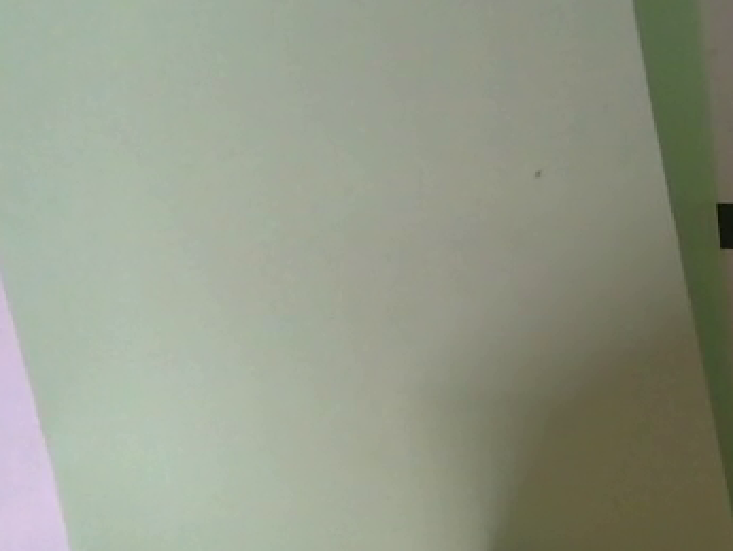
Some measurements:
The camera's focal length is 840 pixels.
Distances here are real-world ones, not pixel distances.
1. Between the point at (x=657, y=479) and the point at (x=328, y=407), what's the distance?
3.9 cm
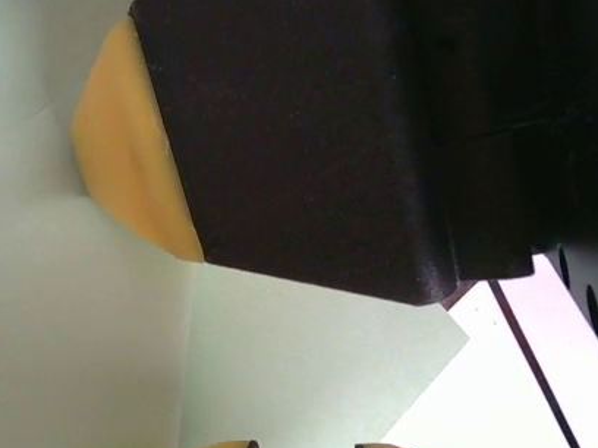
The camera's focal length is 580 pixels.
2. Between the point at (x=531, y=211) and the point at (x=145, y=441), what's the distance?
8.3 cm
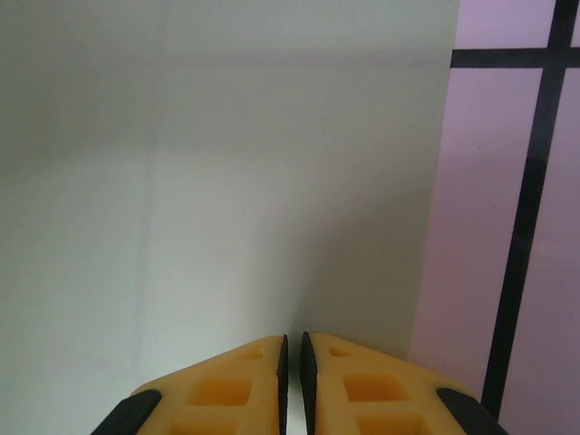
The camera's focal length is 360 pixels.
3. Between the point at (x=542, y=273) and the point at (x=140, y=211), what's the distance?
11.3 cm
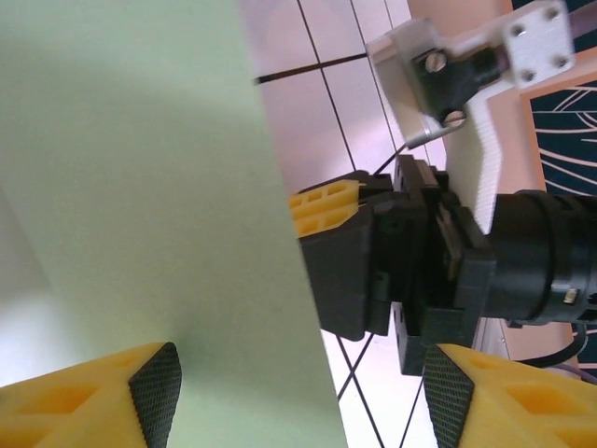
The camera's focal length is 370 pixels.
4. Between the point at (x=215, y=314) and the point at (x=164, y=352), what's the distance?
1.5 cm
